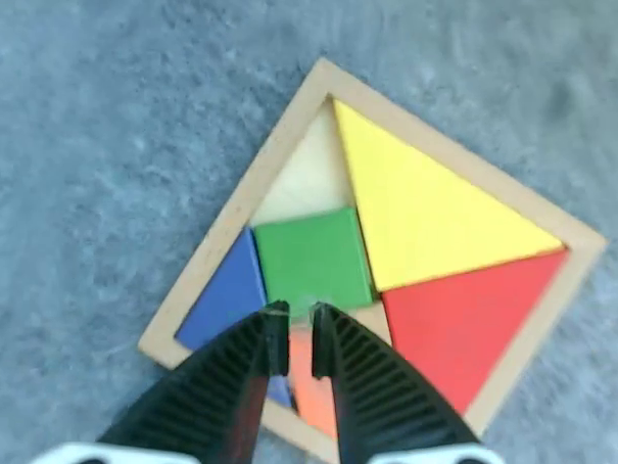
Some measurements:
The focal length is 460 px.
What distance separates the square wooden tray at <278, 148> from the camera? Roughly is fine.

It's roughly 16 cm from the lens.

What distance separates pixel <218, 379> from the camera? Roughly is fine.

It's roughly 10 cm from the lens.

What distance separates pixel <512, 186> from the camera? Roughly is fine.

It's roughly 16 cm from the lens.

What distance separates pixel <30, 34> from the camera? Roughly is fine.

It's roughly 17 cm from the lens.

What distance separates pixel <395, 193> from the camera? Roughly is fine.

It's roughly 16 cm from the lens.

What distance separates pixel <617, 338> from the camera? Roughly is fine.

It's roughly 17 cm from the lens.

